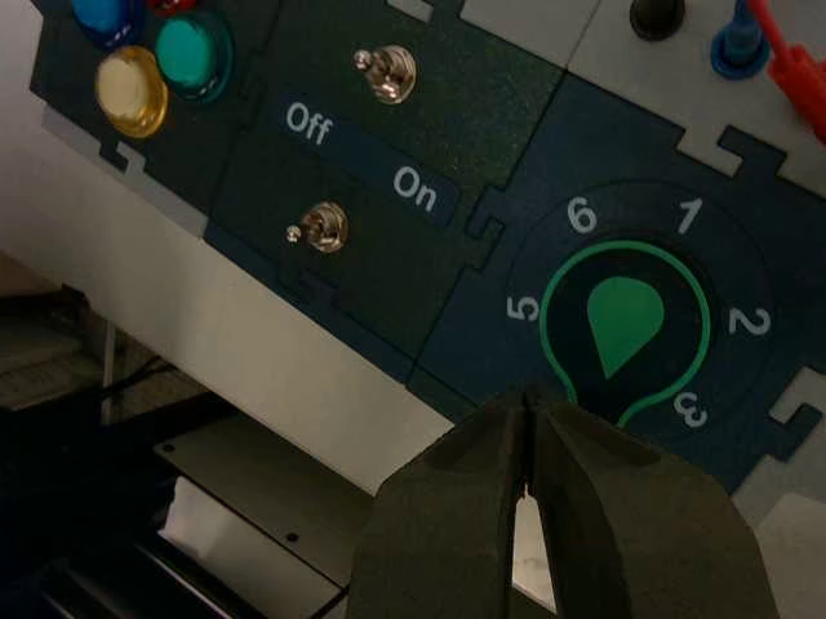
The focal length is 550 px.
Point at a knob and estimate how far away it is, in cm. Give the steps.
Location: (624, 323)
Endpoints: (578, 253), (673, 395)
Apparent span = sqrt((673 - 578)^2 + (395 - 253)^2) = 171 px
Actual span: about 4.1 cm
Depth = focal length * actual span / apparent span = 550 * 4.1 / 171 = 13.2 cm
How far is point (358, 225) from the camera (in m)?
0.180
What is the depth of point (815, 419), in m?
0.140
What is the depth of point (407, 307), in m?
0.178
